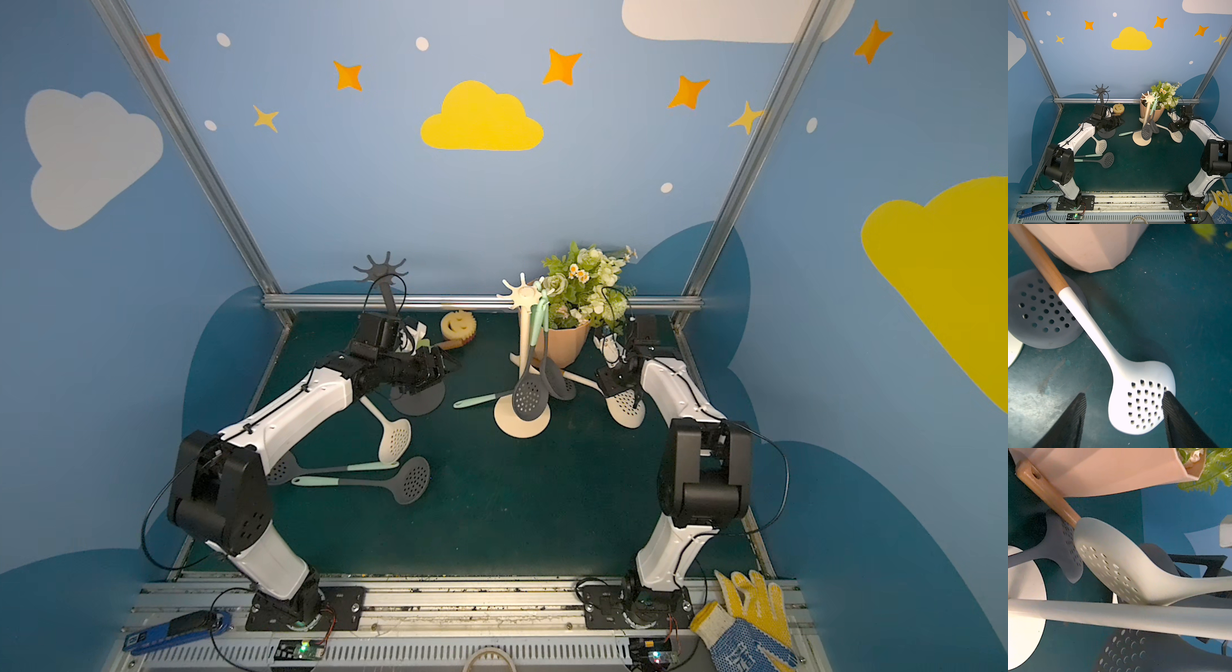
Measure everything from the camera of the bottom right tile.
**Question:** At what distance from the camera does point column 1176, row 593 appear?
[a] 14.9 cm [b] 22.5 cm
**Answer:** b

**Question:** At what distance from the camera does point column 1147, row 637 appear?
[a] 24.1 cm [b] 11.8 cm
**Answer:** a

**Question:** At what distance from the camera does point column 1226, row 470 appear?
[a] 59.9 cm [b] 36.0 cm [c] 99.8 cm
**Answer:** b

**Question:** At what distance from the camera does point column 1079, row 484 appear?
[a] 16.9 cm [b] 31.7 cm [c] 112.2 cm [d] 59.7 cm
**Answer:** b

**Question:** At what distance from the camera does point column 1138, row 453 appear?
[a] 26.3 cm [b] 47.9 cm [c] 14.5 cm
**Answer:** a

